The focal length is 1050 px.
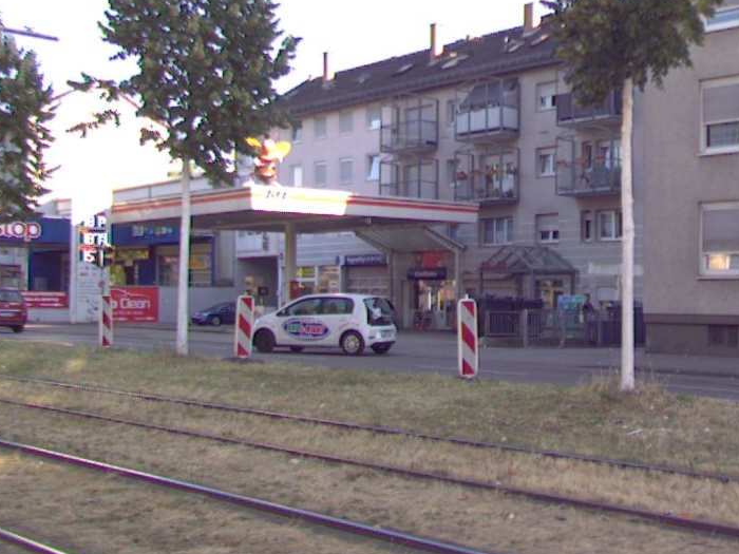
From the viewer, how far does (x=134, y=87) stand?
61.5 feet

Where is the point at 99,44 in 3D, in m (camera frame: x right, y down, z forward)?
(-4.59, -3.95, 19.50)

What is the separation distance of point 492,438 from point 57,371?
1180cm

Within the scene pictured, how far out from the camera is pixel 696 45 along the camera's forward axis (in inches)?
458

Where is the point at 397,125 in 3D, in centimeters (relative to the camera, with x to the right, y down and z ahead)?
(159, -767, 5498)

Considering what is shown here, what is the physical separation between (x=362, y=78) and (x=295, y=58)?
4600 centimetres

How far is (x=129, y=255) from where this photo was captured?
77.5 m

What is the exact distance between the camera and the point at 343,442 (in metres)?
11.0

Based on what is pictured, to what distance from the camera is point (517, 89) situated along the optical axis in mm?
47865

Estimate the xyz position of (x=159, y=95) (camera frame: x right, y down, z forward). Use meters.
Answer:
(-3.36, -2.93, 18.26)

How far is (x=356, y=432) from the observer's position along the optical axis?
11.8 metres

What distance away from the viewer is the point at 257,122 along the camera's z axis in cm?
2074

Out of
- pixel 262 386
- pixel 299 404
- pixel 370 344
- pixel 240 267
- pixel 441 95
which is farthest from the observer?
pixel 240 267

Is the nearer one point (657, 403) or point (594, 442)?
point (594, 442)

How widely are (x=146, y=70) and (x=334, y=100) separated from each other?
148 ft

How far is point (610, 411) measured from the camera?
11480 mm

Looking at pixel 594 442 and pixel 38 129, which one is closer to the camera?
pixel 594 442

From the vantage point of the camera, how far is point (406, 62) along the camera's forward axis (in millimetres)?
63305

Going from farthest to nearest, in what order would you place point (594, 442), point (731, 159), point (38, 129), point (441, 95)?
point (441, 95)
point (38, 129)
point (731, 159)
point (594, 442)

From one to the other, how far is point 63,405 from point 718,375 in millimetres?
11880

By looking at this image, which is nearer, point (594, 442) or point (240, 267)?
point (594, 442)

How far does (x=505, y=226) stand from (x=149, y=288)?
33.8 meters

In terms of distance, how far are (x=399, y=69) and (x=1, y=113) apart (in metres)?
38.4
